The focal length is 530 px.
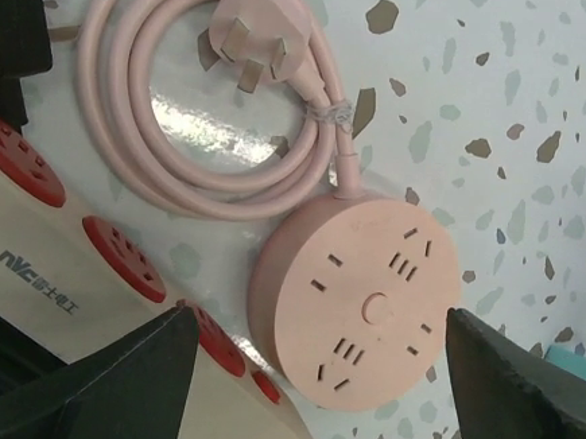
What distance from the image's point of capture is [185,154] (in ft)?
0.713

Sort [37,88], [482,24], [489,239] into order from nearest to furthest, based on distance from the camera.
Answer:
[37,88] < [482,24] < [489,239]

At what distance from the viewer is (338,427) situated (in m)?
0.273

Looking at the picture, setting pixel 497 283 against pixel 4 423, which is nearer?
pixel 4 423

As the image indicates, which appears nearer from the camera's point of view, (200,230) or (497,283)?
(200,230)

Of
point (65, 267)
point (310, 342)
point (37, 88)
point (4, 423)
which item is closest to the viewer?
point (4, 423)

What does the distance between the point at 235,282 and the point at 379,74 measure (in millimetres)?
118

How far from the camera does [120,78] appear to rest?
193 millimetres

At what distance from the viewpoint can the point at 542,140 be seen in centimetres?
30.4

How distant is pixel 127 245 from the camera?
18.7 centimetres

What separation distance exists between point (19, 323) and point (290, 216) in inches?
4.61

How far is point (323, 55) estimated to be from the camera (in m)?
0.222

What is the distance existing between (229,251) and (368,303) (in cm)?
6.5

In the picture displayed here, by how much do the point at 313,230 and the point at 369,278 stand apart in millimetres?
36

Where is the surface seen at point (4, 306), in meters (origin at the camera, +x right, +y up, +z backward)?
(-0.078, -0.024, -0.150)

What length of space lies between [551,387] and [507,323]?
0.253 m

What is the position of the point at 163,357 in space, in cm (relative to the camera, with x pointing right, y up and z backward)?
(-2.9, -3.2, -12.3)

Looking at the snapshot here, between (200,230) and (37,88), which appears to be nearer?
(37,88)

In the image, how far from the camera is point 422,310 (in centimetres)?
24.6

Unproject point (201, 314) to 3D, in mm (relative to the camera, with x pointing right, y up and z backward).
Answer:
(-35, -36, -205)

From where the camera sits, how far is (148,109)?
200 millimetres

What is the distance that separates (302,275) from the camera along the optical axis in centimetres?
21.5

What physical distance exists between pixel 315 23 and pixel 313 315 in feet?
0.399
